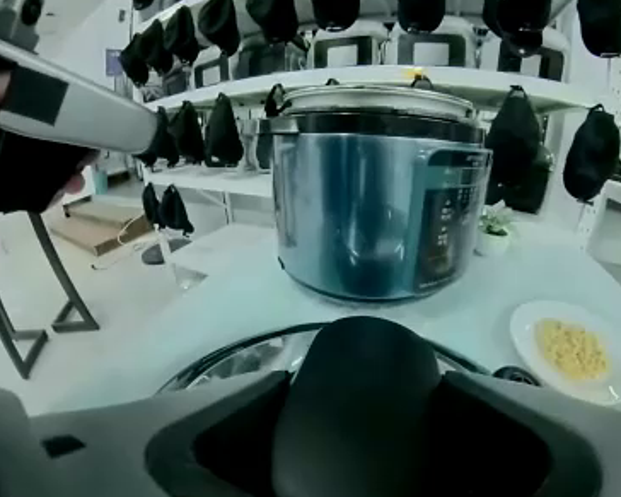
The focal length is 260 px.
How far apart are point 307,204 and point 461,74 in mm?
651

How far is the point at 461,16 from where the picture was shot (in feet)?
2.633

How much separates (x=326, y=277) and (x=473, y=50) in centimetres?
94.2

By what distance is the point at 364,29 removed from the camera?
74.8cm

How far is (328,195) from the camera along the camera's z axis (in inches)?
8.41

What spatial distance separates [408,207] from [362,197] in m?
0.039

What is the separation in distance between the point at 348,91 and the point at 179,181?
1.251 m

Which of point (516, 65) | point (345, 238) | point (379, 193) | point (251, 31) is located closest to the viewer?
point (379, 193)

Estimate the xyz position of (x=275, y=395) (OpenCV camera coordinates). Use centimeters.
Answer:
(-1.6, 5.9, 9.8)

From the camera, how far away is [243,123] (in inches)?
45.59

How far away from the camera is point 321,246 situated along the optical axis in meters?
0.238

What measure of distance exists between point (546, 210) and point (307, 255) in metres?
0.925

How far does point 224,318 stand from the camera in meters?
0.266

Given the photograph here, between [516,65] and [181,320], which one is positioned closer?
[181,320]

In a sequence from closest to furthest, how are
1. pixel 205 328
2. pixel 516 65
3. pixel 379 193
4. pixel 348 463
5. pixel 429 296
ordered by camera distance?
pixel 348 463 → pixel 379 193 → pixel 205 328 → pixel 429 296 → pixel 516 65

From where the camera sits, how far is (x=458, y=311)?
0.837ft

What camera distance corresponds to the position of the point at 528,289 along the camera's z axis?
0.267m

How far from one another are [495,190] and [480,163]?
62.9 centimetres

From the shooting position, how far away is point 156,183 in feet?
4.306

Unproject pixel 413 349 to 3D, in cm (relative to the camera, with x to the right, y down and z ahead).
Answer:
(4.6, 4.7, 10.7)

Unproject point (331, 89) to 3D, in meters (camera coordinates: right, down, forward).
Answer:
(0.013, -0.131, 0.193)

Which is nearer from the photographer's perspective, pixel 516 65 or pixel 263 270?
pixel 263 270

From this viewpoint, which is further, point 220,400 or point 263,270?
point 263,270
